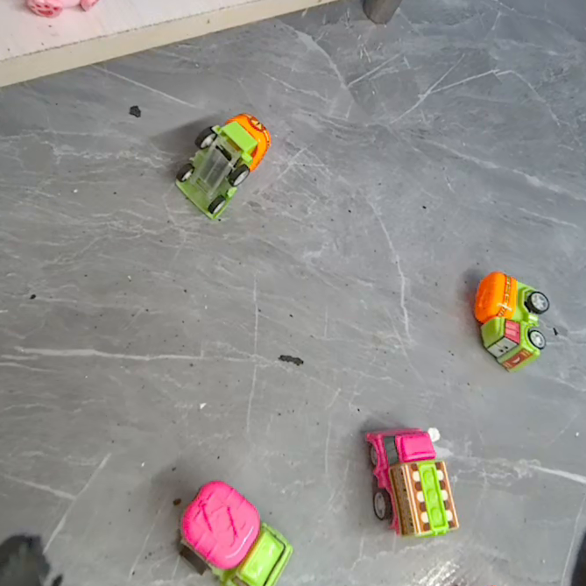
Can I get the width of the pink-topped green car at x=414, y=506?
3.5 cm
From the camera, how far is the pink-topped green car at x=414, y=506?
27.0 cm
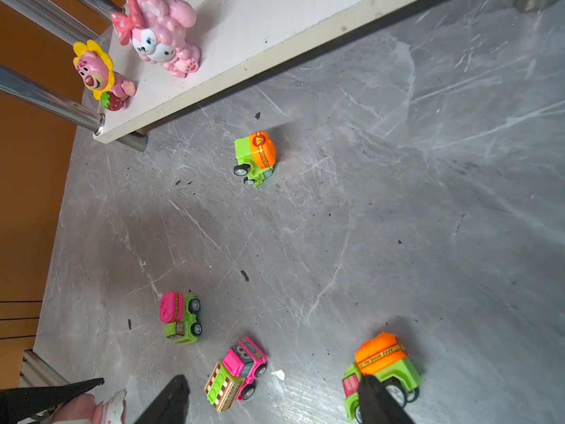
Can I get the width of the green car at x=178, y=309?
3.7 cm
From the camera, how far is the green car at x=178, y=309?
28.0 cm
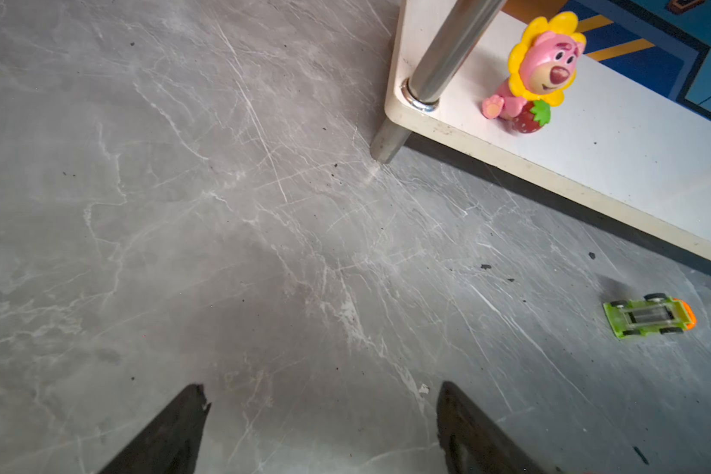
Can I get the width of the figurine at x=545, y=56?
4.6 cm
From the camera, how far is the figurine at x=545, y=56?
18.9 cm
